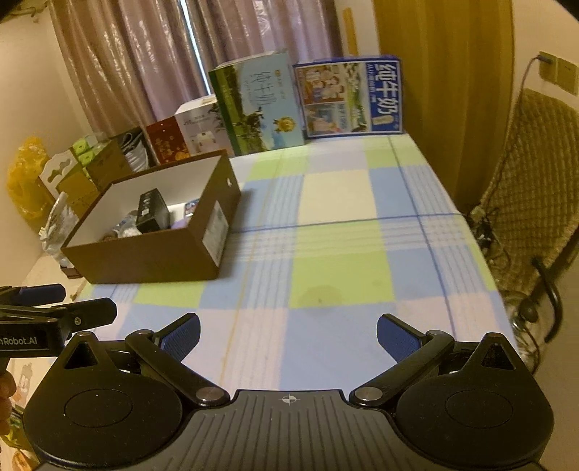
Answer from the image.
Relative to the camera, the spot at column 320, row 271 sits at a depth of 409 mm.
From the spot at column 300, row 42 to the spot at column 353, row 114 it is 987 mm.
Seen from the camera, the spot at column 229, row 32 lies at a depth of 1122 mm.
